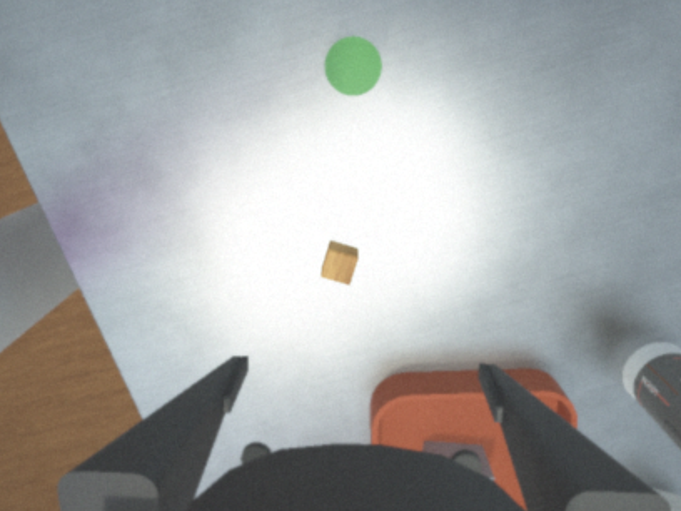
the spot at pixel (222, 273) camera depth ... 36.1 centimetres
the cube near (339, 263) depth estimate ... 33.5 centimetres
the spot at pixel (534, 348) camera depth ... 38.2 centimetres
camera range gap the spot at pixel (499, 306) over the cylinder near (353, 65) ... 11.5 centimetres
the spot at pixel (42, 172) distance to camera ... 33.6 centimetres
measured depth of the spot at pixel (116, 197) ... 34.2 centimetres
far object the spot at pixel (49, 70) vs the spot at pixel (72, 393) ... the spot at pixel (72, 393)
